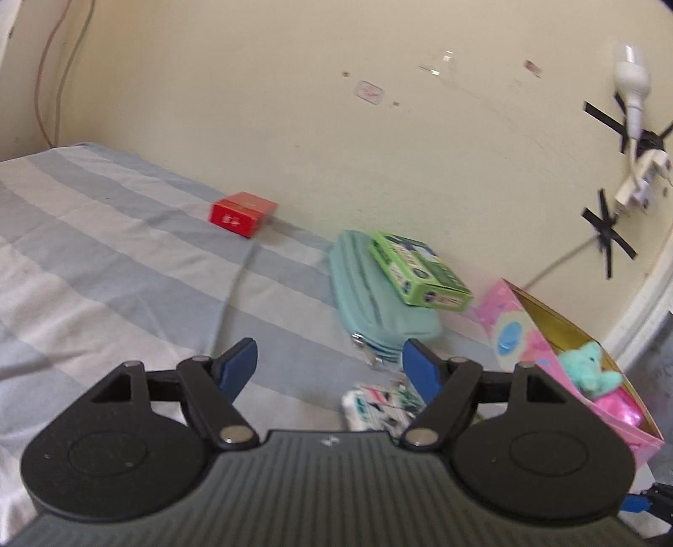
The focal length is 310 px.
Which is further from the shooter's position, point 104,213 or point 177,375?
point 104,213

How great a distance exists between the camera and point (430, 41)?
1.066 ft

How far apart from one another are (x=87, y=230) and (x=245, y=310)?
16.9cm

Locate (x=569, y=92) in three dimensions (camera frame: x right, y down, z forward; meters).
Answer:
(0.381, -0.284, 0.325)

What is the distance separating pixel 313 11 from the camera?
0.315 metres

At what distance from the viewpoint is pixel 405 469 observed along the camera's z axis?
5.1 centimetres

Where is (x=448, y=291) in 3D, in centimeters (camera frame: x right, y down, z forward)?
(12.2, 2.0, 30.5)

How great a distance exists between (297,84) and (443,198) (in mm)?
261

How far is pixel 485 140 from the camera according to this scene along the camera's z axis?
1.259 ft

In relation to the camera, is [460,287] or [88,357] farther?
[460,287]

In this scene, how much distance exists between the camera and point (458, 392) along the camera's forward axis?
2.97 inches

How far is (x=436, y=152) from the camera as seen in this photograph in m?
0.400

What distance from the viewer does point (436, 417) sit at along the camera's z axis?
0.214 ft

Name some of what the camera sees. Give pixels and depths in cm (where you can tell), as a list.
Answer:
- striped bed (105, 269): 19.9 cm
- pink tin (517, 337): 33.4 cm
- small patterned packet (379, 406)

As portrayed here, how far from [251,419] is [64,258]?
0.190 metres

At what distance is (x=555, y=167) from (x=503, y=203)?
0.118 metres

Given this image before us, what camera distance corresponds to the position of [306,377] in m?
0.210

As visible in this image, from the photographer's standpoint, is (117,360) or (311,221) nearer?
(117,360)
